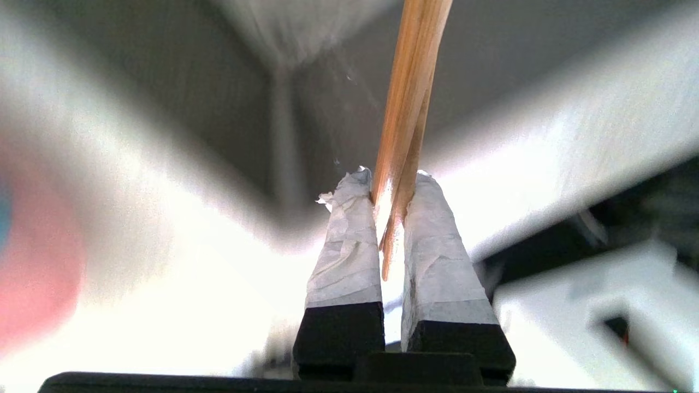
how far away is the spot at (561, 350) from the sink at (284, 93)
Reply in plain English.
Roughly 356mm.
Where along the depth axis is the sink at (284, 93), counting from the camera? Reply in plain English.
The depth is 334mm.
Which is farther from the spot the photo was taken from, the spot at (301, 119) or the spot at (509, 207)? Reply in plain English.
Looks like the spot at (301, 119).
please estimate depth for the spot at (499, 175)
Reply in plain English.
It's roughly 235mm from the lens.
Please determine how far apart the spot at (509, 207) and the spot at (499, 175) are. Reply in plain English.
About 30mm apart.
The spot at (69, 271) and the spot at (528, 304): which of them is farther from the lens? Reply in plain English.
The spot at (528, 304) lies farther out.
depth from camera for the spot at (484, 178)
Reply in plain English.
Maybe 234mm.
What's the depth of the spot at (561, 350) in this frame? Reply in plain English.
It's 326mm away.
